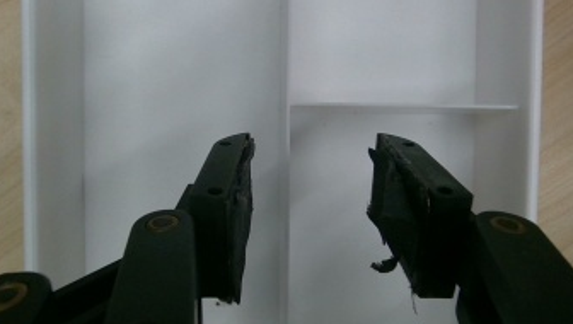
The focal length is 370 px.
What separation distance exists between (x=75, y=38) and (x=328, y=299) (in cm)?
13.6

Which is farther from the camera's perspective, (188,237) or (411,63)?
(411,63)

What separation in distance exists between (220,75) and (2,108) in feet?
0.27

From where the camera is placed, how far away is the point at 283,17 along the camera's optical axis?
13.6 centimetres

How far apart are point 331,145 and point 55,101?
0.320ft

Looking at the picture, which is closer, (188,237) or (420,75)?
(188,237)

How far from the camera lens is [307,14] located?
0.451 ft

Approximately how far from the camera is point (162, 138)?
138 mm

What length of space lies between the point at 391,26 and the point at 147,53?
3.65 inches

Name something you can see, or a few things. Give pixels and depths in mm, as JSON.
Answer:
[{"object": "white tray", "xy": [179, 45], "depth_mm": 136}]

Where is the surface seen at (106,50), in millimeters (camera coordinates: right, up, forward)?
(-67, 41, 135)

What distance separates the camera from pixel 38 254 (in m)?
0.11

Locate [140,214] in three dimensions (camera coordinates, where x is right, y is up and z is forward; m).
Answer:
(-0.055, -0.020, 0.140)

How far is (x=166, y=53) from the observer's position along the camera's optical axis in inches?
5.35

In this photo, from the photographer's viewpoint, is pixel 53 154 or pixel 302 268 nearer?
pixel 53 154

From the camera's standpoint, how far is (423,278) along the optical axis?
0.08 meters

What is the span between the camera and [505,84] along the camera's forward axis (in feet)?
0.44

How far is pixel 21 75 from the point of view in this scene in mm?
133
